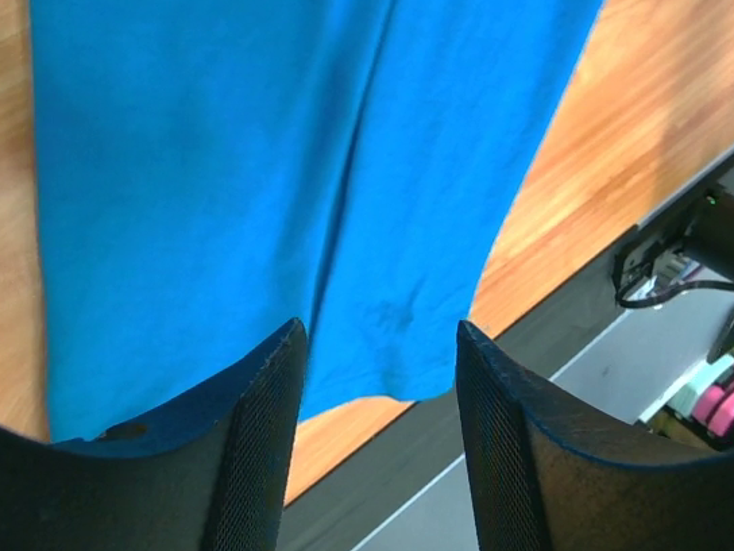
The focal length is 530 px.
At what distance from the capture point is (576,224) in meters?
0.353

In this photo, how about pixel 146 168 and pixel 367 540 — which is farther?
pixel 367 540

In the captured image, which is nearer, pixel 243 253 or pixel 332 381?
pixel 243 253

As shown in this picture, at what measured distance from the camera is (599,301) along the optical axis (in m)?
0.444

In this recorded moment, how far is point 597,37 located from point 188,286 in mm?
227

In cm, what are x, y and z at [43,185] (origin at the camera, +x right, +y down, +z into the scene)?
(-9.2, -2.6, 15.1)

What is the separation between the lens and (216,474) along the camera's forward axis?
0.071 metres

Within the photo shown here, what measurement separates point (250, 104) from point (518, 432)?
13.6 cm

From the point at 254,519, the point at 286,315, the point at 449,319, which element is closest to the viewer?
the point at 254,519

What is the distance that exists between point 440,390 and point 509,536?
236mm

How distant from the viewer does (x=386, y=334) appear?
0.282 metres

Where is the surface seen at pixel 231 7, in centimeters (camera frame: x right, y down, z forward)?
(-3.9, -7.8, 15.1)

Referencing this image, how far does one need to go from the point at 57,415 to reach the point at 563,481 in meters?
0.193

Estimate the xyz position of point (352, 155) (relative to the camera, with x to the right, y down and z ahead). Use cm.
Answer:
(-0.6, -4.7, 20.7)

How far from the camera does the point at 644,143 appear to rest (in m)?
0.345

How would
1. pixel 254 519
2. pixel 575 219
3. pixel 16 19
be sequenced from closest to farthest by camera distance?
pixel 254 519, pixel 16 19, pixel 575 219

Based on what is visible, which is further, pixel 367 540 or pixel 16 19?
pixel 367 540

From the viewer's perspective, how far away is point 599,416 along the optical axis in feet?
0.279

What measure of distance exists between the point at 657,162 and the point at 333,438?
0.297m

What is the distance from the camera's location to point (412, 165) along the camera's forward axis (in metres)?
0.226

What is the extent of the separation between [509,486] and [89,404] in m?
0.172

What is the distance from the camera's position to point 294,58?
0.561 feet

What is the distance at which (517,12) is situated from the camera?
0.212 metres
